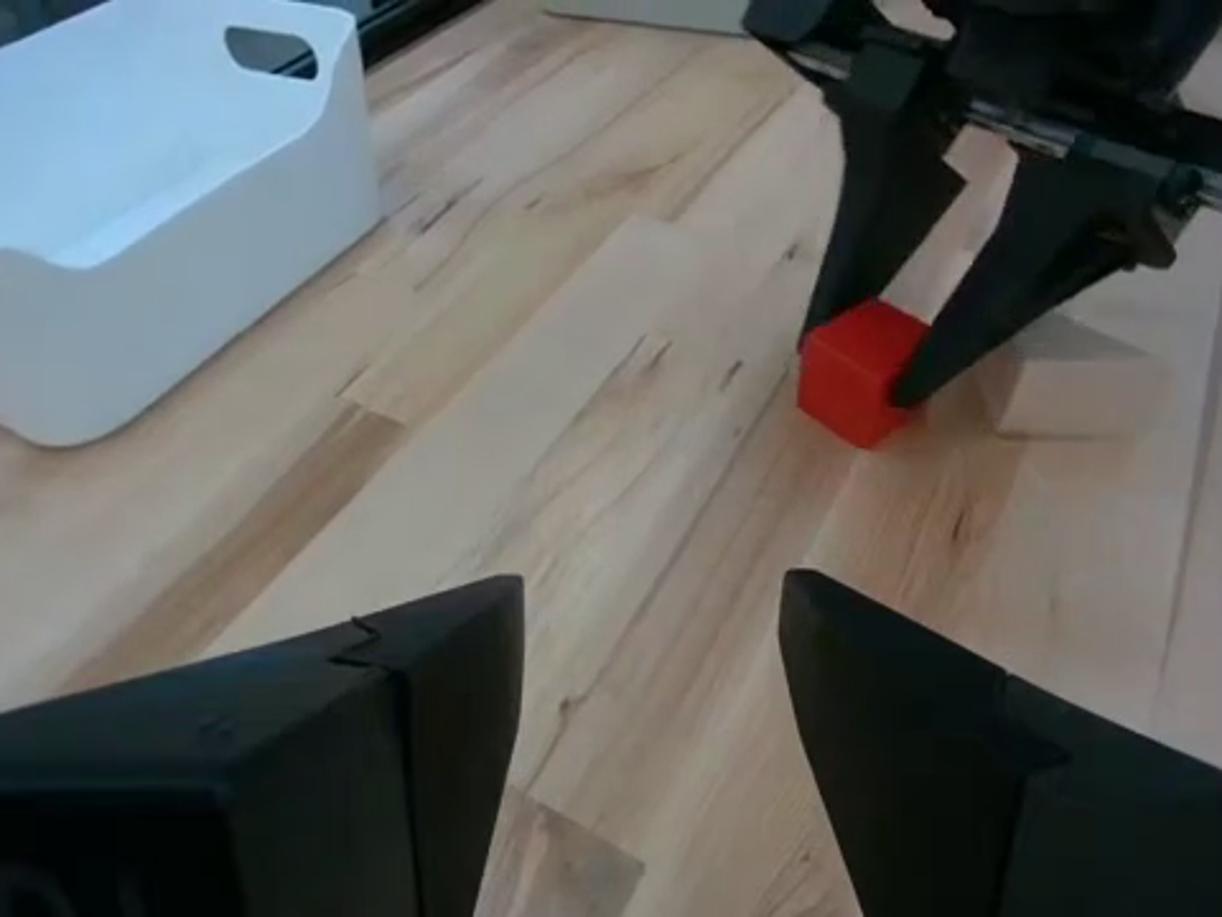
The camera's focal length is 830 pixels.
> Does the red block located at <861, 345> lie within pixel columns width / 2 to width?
yes
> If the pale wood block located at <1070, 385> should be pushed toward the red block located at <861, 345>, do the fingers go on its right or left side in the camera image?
right
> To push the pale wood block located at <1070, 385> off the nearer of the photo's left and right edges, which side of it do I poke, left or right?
left
